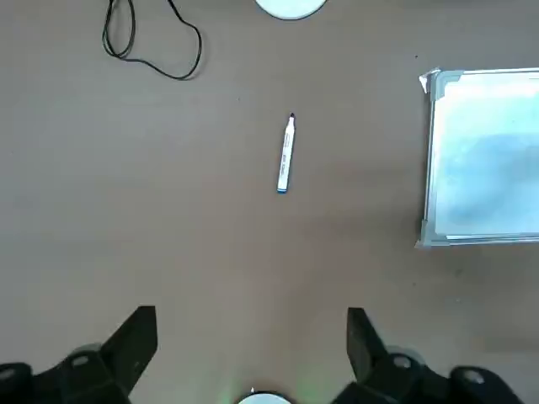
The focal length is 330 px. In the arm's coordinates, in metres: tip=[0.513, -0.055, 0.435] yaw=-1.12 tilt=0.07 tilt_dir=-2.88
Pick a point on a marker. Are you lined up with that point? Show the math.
Marker: at (286, 154)
Spot straight below the gripper: (273, 187)
Offset right in the picture ≈ 0.022 m
Offset up in the picture ≈ 0.059 m
Picture right, in the arm's axes = (cos(yaw), sin(yaw)) = (cos(-1.12), sin(-1.12)) = (0.436, -0.900)
Picture up, in the arm's axes = (-sin(yaw), cos(yaw)) = (0.900, 0.436)
Move = offset right · picture right + offset up · picture up = 0.022 · (0.436, -0.900) + 0.059 · (0.900, 0.436) = (0.063, 0.006) m
New position = tip + move = (0.513, -0.055) + (0.063, 0.006) = (0.576, -0.049) m
Distance to move = √(0.063² + 0.006²) = 0.063 m
Lined up (within 0.02 m)? 0.063 ≥ 0.02, so no
